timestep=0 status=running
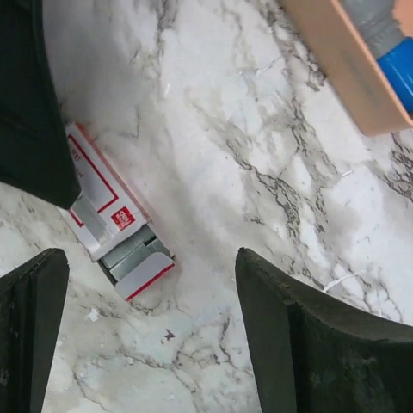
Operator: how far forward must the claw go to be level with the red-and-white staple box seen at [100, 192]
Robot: 53 mm.
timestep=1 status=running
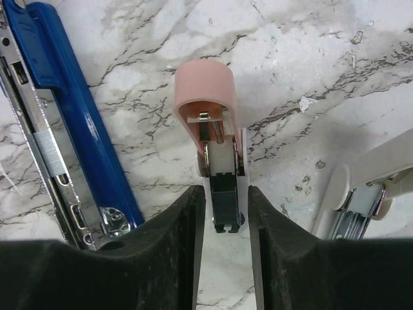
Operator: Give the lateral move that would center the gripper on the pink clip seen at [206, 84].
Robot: 4 mm to the left.
